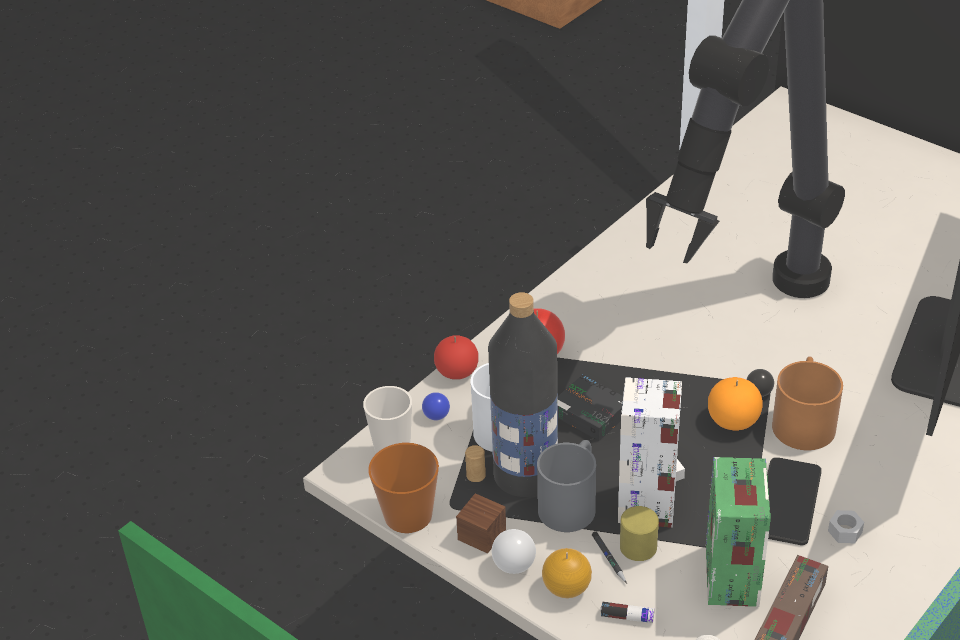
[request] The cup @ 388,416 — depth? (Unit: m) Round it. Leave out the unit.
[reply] 2.2
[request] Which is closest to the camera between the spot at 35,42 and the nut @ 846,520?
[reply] nut @ 846,520
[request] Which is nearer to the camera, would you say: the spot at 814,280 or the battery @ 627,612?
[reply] battery @ 627,612
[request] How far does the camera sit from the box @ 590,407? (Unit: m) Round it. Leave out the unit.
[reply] 2.2
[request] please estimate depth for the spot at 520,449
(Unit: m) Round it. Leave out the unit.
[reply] 2.0
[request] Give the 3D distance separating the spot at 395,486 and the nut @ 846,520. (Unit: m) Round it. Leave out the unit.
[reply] 0.6
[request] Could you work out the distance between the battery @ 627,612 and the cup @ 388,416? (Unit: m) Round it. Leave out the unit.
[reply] 0.4
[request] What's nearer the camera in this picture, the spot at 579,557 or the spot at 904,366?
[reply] spot at 579,557
